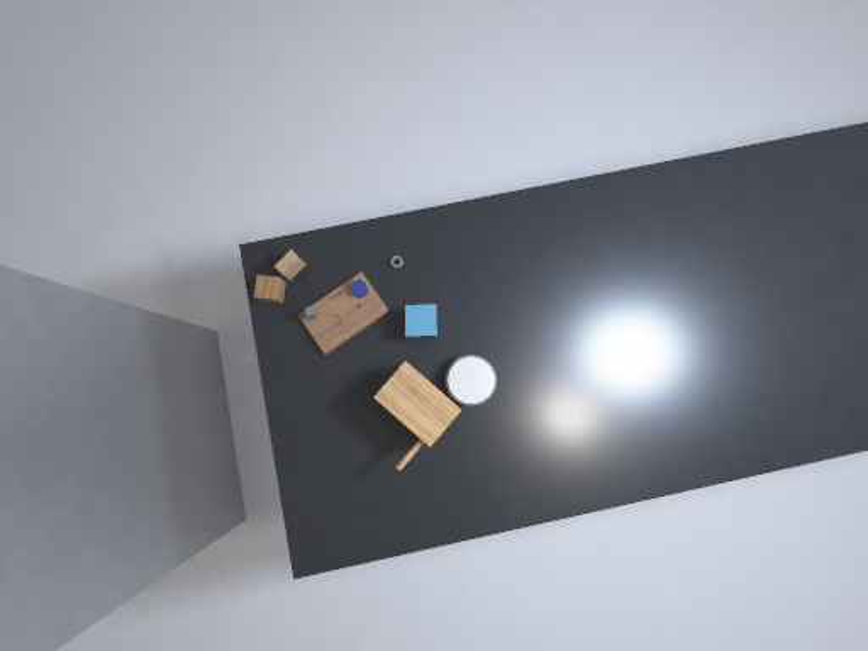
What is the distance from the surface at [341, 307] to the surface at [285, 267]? approximately 11.5 cm
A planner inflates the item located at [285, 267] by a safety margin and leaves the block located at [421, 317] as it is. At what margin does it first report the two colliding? approximately 19.6 cm
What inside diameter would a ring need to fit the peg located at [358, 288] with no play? approximately 2.9 cm
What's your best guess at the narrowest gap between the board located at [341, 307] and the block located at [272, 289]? approximately 3.7 cm
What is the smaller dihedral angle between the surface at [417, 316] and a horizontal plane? approximately 0 deg
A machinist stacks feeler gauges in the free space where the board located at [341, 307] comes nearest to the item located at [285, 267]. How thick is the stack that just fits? approximately 6.3 cm
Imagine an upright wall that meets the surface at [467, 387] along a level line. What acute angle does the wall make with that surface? approximately 90 deg
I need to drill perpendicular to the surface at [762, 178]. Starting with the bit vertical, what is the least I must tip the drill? approximately 0 deg
